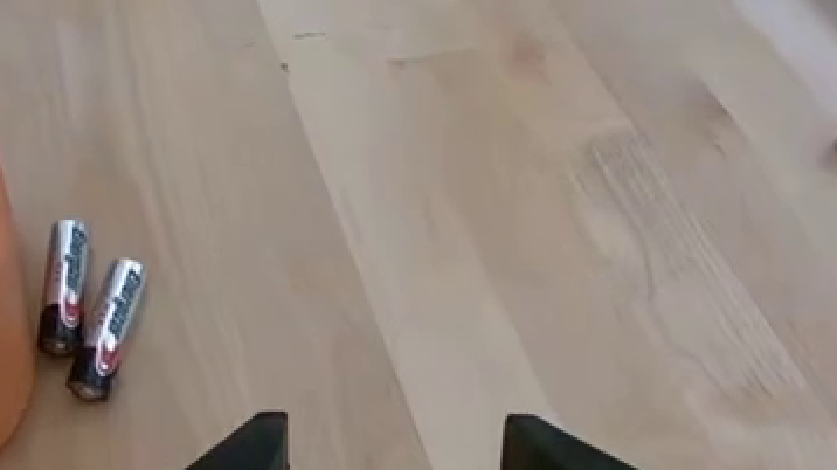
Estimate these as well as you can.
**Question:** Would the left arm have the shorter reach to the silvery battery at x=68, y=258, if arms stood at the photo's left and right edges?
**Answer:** yes

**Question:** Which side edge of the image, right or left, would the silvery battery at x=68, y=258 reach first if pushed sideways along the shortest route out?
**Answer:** left

